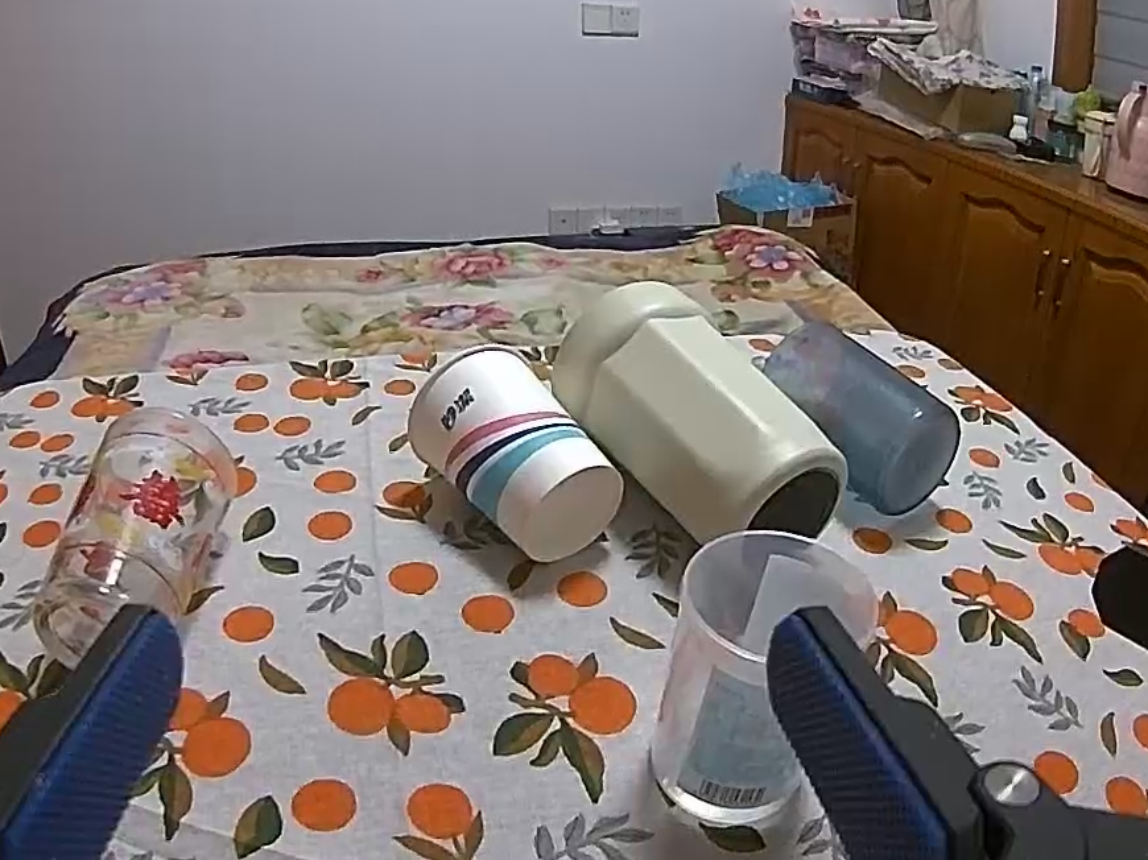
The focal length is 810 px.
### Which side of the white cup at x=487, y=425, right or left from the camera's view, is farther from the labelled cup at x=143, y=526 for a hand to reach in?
Right.

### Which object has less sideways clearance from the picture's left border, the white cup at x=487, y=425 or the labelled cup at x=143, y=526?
The labelled cup.

